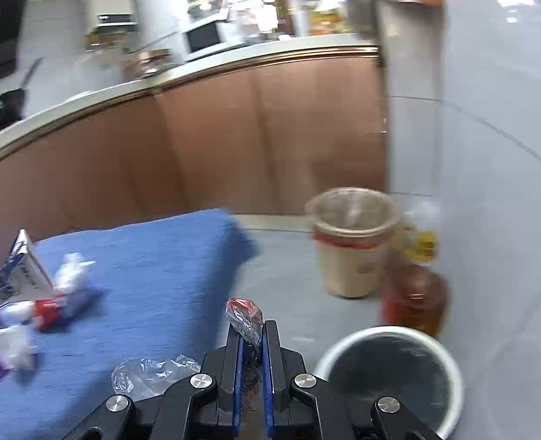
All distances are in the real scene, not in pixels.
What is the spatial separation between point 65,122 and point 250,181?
30.32 inches

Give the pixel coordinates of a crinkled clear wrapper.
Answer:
(245, 317)

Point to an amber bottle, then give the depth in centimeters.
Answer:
[417,297], 51.5 centimeters

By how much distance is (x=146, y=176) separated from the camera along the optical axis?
102.6cm

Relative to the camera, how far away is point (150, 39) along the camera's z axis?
1379 mm

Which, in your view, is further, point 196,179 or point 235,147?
point 196,179

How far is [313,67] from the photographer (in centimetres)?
82.2

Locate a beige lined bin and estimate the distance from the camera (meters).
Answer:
(351, 240), 0.688 meters

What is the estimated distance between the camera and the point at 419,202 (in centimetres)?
76.7

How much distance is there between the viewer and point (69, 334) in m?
0.245

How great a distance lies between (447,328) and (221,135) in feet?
3.353

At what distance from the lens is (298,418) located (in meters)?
0.060

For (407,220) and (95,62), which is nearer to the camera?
(407,220)

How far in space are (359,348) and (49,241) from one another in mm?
734

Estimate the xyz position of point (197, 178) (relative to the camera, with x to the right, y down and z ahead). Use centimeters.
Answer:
(-33.5, -19.6, 121.4)

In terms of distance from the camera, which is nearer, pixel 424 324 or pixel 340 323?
pixel 424 324

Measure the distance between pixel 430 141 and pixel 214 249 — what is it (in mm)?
682

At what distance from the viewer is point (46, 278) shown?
14.2 centimetres

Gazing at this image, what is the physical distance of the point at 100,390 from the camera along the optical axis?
0.586 feet

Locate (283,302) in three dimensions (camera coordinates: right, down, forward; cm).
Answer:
(4.4, 27.3, 87.1)
